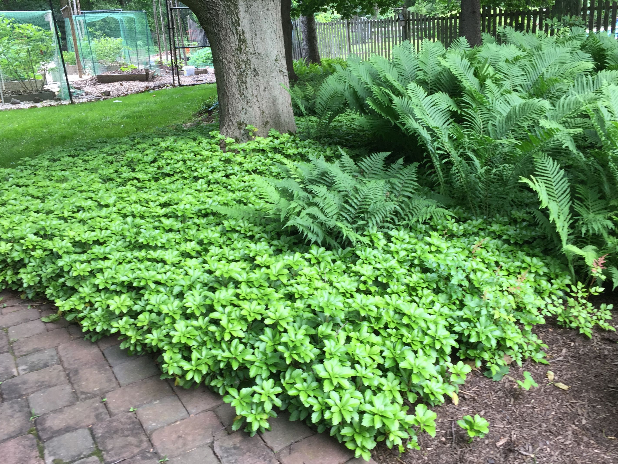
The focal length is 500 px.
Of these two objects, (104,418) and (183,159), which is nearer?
(104,418)

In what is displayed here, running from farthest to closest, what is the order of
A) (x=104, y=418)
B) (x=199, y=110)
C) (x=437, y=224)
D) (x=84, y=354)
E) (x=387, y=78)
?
1. (x=199, y=110)
2. (x=387, y=78)
3. (x=437, y=224)
4. (x=84, y=354)
5. (x=104, y=418)

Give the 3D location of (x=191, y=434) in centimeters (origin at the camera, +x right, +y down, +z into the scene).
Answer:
(-53, 91, 226)

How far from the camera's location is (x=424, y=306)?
2756 millimetres

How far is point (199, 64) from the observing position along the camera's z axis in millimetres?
26373

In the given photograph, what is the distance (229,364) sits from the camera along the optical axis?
8.30 ft

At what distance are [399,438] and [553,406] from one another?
2.72 ft

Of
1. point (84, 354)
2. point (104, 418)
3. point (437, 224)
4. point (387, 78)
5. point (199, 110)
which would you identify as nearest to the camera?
point (104, 418)

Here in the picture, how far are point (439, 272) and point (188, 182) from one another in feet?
9.00

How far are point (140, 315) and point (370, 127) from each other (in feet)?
10.7

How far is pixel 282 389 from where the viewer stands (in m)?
2.36

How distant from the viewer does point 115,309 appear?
9.41 ft

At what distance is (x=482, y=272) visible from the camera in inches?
119

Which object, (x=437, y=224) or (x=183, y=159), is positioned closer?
(x=437, y=224)

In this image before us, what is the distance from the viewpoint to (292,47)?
494 inches

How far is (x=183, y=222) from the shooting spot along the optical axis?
12.9 feet

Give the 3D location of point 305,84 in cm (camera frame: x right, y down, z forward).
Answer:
(-5, -233, 798)

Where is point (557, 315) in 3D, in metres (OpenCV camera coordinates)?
(1.49, 0.50, 3.04)

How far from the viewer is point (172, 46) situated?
1481 centimetres

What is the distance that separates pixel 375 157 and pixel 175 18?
89.6 feet

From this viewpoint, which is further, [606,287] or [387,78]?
[387,78]

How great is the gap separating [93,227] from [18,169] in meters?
2.65

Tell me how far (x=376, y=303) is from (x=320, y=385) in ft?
1.86
